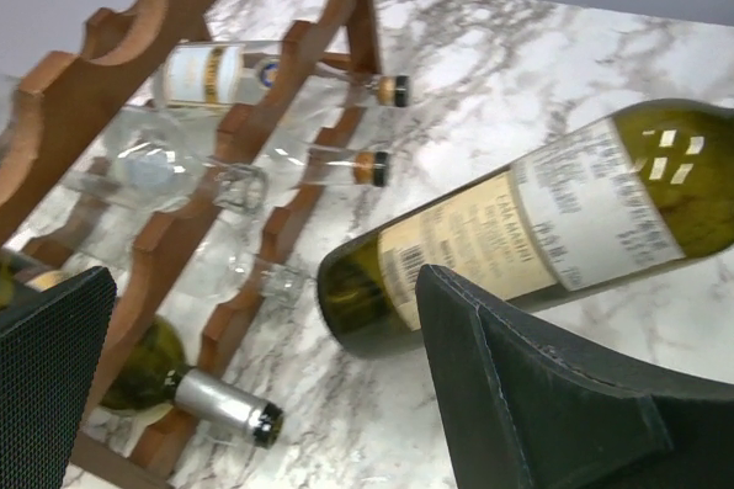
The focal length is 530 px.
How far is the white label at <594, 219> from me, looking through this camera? Around 219 millimeters.
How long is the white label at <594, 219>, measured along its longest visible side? around 64 millimeters
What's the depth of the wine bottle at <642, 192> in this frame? It's 210 millimeters away.
